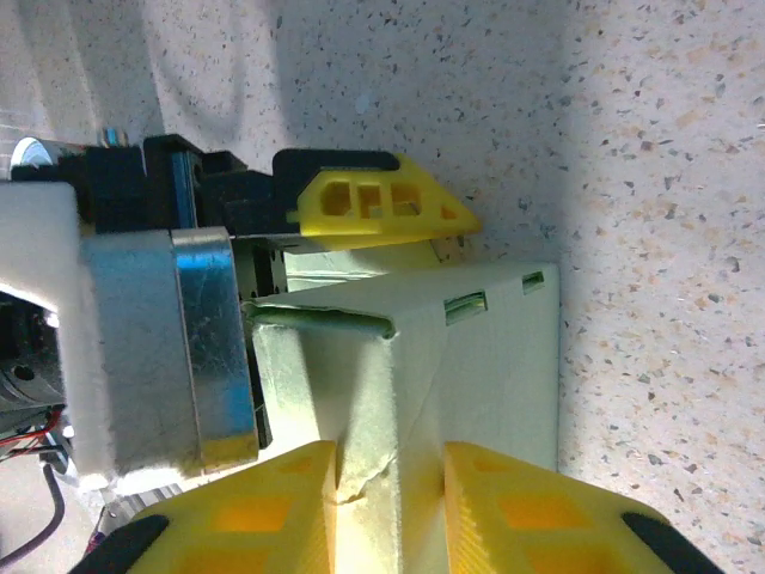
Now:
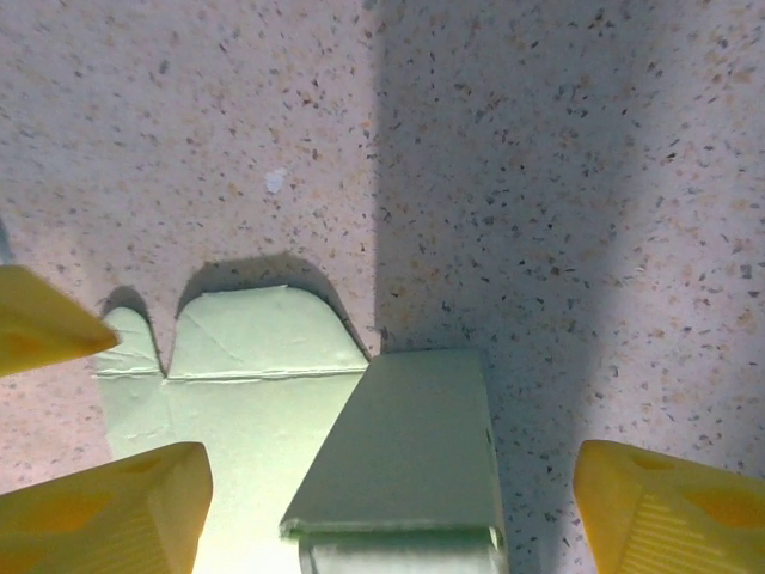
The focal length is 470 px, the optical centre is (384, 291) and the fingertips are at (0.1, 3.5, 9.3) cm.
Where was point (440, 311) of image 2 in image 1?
[516, 209]
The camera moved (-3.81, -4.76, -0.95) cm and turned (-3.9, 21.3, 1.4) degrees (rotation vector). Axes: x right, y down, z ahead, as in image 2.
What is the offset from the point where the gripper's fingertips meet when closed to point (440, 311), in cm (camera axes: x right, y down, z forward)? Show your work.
Match in image 1: (516, 209)
Lens distortion: small
Corrected for the turn = (516, 209) rotated by (3.9, -21.3, -1.4) degrees = (336, 177)
Parallax in y = 177 - 311 = -134 px
Pixels from centre = 177 - 291 = -114 px
Depth = (focal length × move down - pixels from centre × move ahead) / parallax = (470 × (-4.76) - (-114) × (-0.95)) / (-134) = (-2237.2 - 108.3) / (-134) = -2345.5 / (-134) = 17.5 cm
Right of the camera = (x - centre x) × depth / focal length = (440 - 384) × 17.5 / 470 = 2.1 cm
Down from the camera = (y - centre y) × depth / focal length = (311 - 291) × 17.5 / 470 = 0.7 cm
Offset = (right, down, depth) - fingertips = (2.1, 0.7, 17.5) - (0.1, 3.5, 9.3) = (2.0, -2.8, 8.2) cm
Would closing now pinch that exact spot? no
